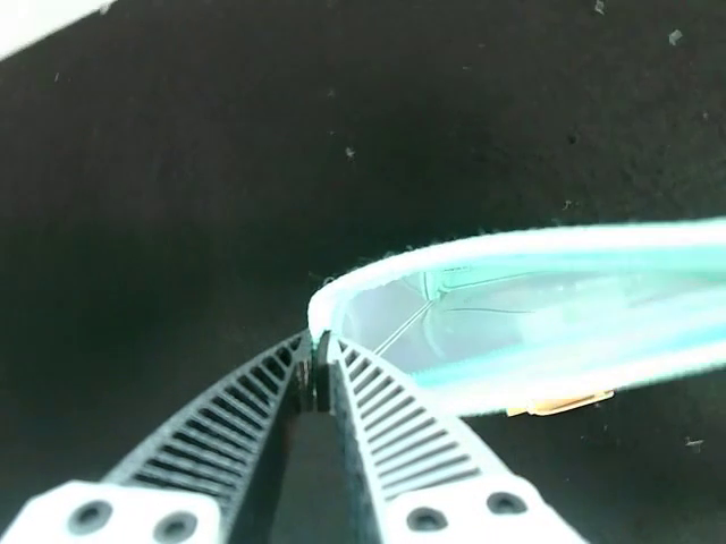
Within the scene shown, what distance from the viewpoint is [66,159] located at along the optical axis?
1.185 feet

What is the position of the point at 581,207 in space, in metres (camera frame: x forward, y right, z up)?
(0.292, 0.130, 0.032)

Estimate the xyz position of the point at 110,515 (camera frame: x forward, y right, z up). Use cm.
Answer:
(7.2, -3.4, -3.5)

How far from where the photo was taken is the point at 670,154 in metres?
0.286

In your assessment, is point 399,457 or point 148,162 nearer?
point 399,457

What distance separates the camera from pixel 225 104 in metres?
0.344

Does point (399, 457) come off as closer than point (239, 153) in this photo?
Yes

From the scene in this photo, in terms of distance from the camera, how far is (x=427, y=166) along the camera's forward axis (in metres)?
0.313

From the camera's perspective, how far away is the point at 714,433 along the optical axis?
0.885 feet

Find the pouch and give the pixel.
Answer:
(533, 307)

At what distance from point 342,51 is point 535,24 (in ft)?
0.389

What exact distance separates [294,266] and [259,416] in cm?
22.1

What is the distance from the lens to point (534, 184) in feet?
0.980

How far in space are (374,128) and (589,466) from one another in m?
0.229

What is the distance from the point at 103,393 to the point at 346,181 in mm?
209

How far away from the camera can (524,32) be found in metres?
0.310

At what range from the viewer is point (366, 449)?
9.1 cm
